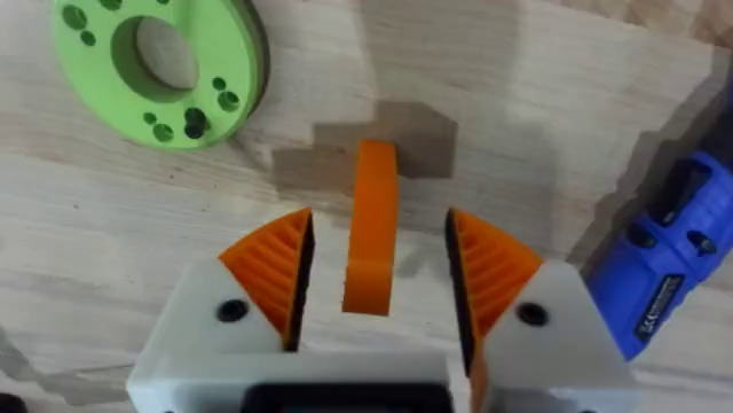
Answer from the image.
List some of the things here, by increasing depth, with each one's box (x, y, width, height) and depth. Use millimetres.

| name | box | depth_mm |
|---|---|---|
| orange plastic block | [342, 141, 57, 174] | 171 |
| green plastic disc | [54, 0, 213, 149] | 185 |
| blue power tool | [588, 108, 145, 252] | 209 |

